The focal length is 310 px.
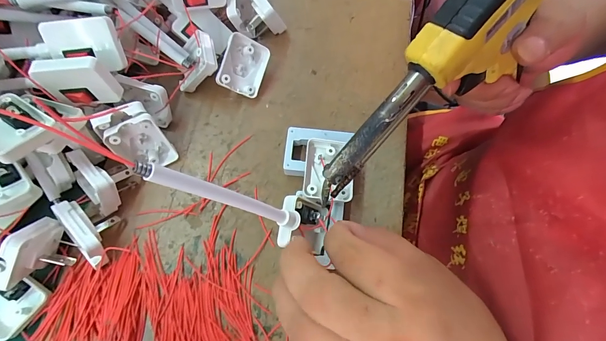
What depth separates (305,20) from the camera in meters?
0.324

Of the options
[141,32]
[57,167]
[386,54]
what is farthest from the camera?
[386,54]

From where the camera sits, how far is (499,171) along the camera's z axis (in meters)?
0.255

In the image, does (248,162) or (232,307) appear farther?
(248,162)

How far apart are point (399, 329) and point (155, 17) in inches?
12.47

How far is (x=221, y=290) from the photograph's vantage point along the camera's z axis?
23.1 cm

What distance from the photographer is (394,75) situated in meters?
0.308

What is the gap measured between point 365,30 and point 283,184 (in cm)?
18.7

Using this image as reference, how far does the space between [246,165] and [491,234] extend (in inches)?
8.25

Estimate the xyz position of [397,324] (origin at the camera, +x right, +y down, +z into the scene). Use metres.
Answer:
(0.044, 0.072, 0.143)

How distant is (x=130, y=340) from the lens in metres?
0.218

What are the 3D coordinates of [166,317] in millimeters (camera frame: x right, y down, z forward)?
(-101, 109, 226)

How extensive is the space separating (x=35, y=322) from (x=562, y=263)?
0.376 metres

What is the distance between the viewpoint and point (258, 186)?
0.869 feet

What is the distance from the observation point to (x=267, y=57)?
28.5cm

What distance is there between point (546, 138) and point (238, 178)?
0.840 ft

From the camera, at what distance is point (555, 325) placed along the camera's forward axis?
19.8 centimetres

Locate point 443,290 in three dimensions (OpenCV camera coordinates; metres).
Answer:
(0.070, 0.059, 0.151)

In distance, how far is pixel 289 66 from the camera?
0.306 m

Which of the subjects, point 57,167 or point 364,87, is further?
point 364,87

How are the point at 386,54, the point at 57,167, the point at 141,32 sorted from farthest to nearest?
the point at 386,54
the point at 141,32
the point at 57,167

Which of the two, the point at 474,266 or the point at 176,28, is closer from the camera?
the point at 474,266

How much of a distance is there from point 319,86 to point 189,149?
137mm
